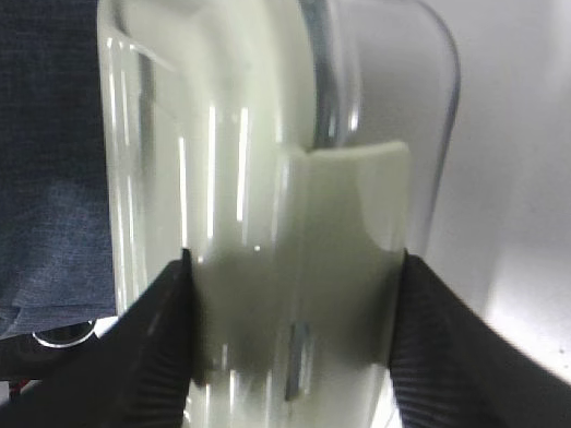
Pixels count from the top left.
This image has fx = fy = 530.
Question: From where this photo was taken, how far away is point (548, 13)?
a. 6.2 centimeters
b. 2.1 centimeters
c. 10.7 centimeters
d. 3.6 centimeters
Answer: c

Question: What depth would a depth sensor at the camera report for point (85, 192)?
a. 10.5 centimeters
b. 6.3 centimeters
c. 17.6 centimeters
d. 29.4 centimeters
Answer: c

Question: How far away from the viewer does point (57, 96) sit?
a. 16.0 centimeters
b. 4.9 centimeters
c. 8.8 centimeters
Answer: a

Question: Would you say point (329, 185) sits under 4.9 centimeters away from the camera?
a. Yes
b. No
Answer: b

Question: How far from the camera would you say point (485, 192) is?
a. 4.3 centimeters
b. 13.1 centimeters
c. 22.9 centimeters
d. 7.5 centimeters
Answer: b

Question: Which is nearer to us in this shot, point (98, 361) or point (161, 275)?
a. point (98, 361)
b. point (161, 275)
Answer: a

